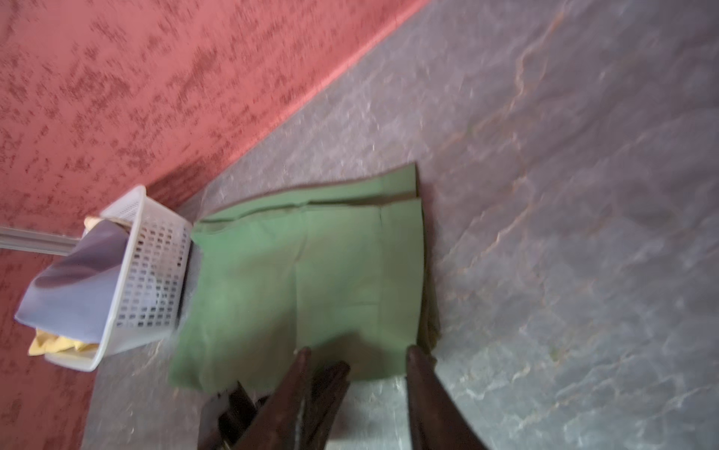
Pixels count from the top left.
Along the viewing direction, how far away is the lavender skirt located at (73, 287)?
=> roughly 36 centimeters
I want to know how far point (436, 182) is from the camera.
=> roughly 25 centimeters
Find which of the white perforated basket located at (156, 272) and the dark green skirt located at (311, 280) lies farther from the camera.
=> the white perforated basket
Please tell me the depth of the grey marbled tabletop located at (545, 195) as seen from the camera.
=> roughly 19 centimeters
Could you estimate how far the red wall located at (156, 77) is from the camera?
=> roughly 35 centimeters
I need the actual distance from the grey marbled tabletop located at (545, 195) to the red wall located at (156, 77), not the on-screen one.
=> roughly 49 centimeters
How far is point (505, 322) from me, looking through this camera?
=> roughly 19 centimeters
